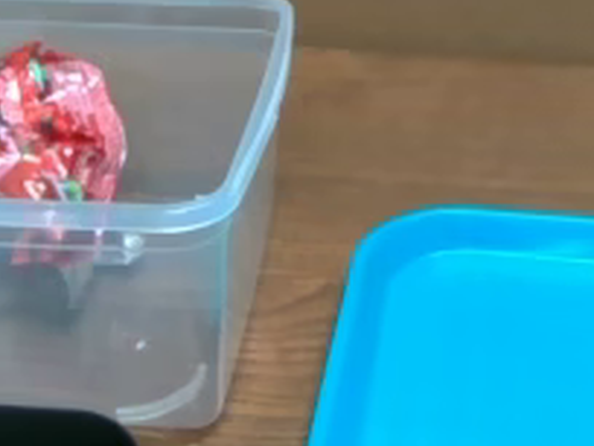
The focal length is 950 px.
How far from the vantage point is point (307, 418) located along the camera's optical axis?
34.4cm

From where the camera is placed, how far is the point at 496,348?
0.37 meters

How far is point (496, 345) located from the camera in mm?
369

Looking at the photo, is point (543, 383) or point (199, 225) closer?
point (199, 225)

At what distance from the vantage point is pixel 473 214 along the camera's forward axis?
41.9 cm

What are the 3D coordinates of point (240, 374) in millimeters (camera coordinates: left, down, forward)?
(21, 57, 364)

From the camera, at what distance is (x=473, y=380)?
1.158ft

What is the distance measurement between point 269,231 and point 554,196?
145mm

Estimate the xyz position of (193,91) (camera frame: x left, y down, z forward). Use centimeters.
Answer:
(4.7, -6.1, 44.1)

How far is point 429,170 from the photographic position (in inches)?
19.17

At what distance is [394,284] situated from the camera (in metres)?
0.40

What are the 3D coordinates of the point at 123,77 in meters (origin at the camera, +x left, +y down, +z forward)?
(0.080, -0.068, 0.442)

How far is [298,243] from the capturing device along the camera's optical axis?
0.44 meters

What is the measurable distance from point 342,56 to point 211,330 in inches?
13.50

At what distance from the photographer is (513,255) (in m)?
0.42

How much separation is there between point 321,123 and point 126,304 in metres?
0.26

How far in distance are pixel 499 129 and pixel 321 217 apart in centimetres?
13.2

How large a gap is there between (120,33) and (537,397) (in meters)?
0.24

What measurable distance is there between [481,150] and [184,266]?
0.26m
